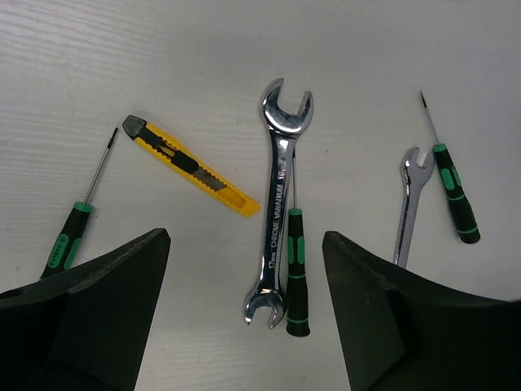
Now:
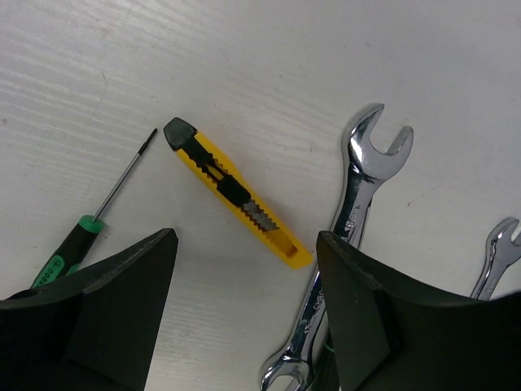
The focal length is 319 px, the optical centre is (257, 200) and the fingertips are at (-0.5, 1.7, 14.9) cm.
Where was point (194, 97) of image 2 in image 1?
[139, 99]
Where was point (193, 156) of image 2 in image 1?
[148, 141]
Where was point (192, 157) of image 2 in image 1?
[147, 142]
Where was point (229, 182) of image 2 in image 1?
[179, 156]
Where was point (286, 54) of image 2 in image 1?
[201, 56]
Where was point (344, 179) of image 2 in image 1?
[269, 140]
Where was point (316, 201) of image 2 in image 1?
[251, 161]
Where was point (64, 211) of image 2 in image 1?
[61, 202]
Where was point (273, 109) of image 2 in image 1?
[201, 97]
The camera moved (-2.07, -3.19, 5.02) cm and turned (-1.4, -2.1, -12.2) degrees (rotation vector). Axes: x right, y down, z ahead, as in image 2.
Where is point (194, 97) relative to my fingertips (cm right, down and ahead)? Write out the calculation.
Same point in image 1: (139, 99)
Lens distortion: small
Corrected for the turn = (139, 99) rotated by (1.4, 2.1, 12.2) degrees = (176, 70)
Shift in y = 70 − 97 = -27 px
Pixels from centre = 70 − 200 = -130 px
Depth = (focal length × move down − pixels from centre × move ahead) ÷ shift = (319 × (-3.19) − (-130) × 5.02) ÷ (-27) = (-1017.61 − (-652.6)) ÷ (-27) = -365.01 ÷ (-27) = 13.5 cm
Right of the camera = (x − centre x) × depth ÷ focal length = (194 − 257) × 13.5 ÷ 319 = -2.7 cm
Down from the camera = (y − centre y) × depth ÷ focal length = (97 − 200) × 13.5 ÷ 319 = -4.4 cm
Offset = (right, down, depth) − fingertips = (-2.7, -4.4, 13.5) − (-0.5, 1.7, 14.9) = (-2.2, -6.1, -1.4) cm
Would closing now pinch that exact spot? no
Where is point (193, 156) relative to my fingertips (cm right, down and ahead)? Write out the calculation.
Same point in image 1: (148, 141)
Lens distortion: small
Corrected for the turn = (148, 141) rotated by (1.4, 2.1, 12.2) degrees = (176, 113)
Shift in y = 113 − 156 = -43 px
Pixels from centre = 113 − 200 = -87 px
Depth = (focal length × move down − pixels from centre × move ahead) ÷ shift = (319 × (-3.19) − (-87) × 5.02) ÷ (-43) = (-1017.61 − (-436.74)) ÷ (-43) = -580.87 ÷ (-43) = 13.5 cm
Right of the camera = (x − centre x) × depth ÷ focal length = (193 − 257) × 13.5 ÷ 319 = -2.7 cm
Down from the camera = (y − centre y) × depth ÷ focal length = (156 − 200) × 13.5 ÷ 319 = -1.9 cm
Offset = (right, down, depth) − fingertips = (-2.7, -1.9, 13.5) − (-0.5, 1.7, 14.9) = (-2.2, -3.6, -1.4) cm
Would closing now pinch that exact spot? no
